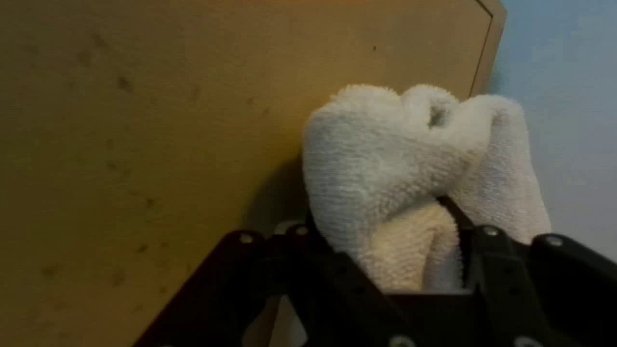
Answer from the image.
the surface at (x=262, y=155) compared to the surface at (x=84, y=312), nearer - The surface at (x=84, y=312).
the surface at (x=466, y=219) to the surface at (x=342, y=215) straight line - 5.2 centimetres.
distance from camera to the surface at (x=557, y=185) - 34.5 centimetres.
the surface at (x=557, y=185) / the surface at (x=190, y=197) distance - 36.1 centimetres.
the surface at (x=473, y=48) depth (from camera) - 29.2 centimetres.
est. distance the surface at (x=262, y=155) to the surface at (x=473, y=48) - 23.7 centimetres.
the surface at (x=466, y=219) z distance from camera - 13.7 centimetres.
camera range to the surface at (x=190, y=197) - 11.9 centimetres.
